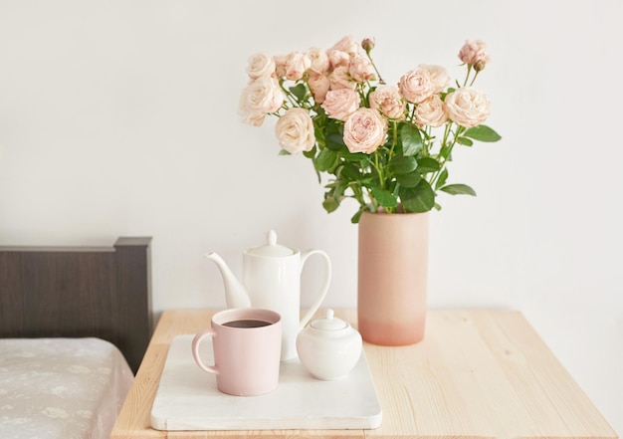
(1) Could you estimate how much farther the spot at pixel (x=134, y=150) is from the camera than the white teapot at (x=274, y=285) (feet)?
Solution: Approximately 0.8 ft
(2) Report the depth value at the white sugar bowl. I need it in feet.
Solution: Approximately 4.8 ft
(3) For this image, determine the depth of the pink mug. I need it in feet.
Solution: Approximately 4.7 ft
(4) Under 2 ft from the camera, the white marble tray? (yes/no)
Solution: No
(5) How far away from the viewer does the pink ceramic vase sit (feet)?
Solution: Approximately 5.4 ft
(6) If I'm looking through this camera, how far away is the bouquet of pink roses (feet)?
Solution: Approximately 4.9 ft
